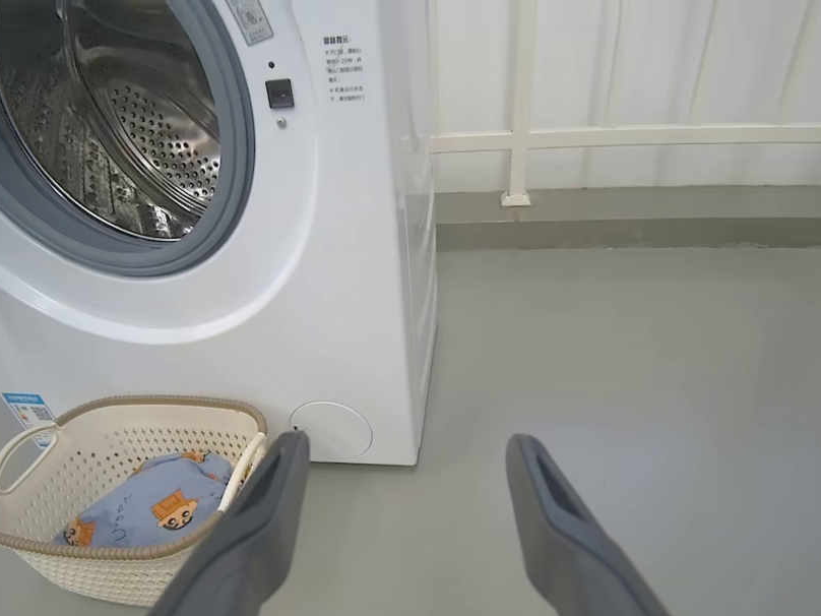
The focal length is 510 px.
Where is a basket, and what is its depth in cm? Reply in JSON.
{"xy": [123, 430], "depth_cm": 64.4}
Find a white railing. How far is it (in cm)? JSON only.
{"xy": [511, 140], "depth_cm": 110.1}
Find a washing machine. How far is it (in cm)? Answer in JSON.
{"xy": [128, 171], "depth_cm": 64.6}
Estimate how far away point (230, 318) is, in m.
0.55
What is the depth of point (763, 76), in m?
1.02
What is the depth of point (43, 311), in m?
0.57
